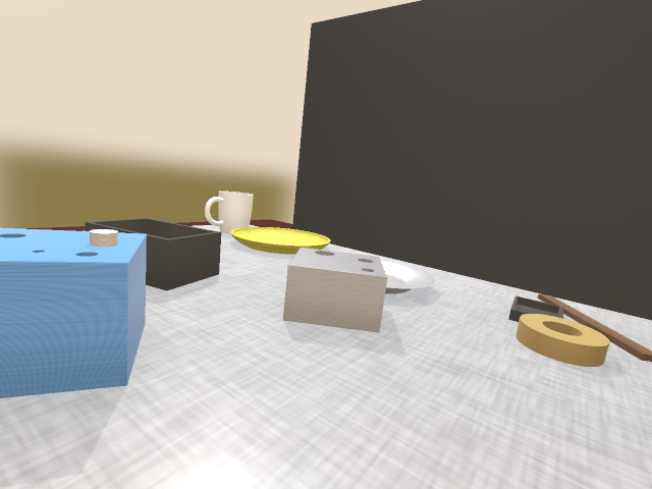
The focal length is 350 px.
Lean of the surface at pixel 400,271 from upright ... 67°
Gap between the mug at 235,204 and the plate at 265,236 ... 2.2 cm
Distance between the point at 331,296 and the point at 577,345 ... 21.2 cm
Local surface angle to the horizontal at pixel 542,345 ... 90°
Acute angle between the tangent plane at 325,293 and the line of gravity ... 0°
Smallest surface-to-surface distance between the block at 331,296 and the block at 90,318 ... 11.4 cm
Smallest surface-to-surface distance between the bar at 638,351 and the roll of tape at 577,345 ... 3.7 cm
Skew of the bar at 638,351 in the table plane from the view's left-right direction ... 87°
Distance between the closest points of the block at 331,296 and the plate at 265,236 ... 17.2 cm
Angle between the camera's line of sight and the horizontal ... 10°
